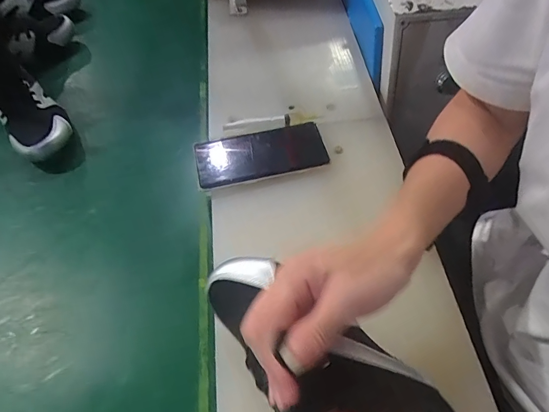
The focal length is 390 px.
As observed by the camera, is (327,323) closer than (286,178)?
Yes

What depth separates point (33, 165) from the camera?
0.579m

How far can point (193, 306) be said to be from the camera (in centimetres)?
45.0

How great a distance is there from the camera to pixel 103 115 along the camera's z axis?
62.8 cm

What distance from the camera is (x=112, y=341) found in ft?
1.414

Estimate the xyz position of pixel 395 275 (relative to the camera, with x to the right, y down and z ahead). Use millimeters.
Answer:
(80, 46, 260)

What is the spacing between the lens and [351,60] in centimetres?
61.0

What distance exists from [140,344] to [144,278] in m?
0.083

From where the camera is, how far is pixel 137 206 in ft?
1.778

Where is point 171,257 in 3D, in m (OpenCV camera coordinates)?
(-0.130, 0.065, 0.501)

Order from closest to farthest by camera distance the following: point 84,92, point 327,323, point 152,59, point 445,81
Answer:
1. point 327,323
2. point 445,81
3. point 84,92
4. point 152,59

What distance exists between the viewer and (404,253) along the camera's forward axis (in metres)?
0.270

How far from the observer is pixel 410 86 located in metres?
0.543

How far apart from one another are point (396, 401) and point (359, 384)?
0.028 meters

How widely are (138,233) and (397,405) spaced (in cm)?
37.5

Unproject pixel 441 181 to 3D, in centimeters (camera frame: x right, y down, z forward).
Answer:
(13.7, -2.0, 32.5)

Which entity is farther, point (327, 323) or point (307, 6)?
point (307, 6)

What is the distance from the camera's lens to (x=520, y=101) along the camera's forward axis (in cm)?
33.7

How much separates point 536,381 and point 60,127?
2.177 feet

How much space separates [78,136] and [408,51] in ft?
1.670

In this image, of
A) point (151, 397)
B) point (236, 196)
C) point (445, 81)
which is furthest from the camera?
point (445, 81)

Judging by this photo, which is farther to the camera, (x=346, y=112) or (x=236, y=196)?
(x=346, y=112)

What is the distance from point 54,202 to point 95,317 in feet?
0.585
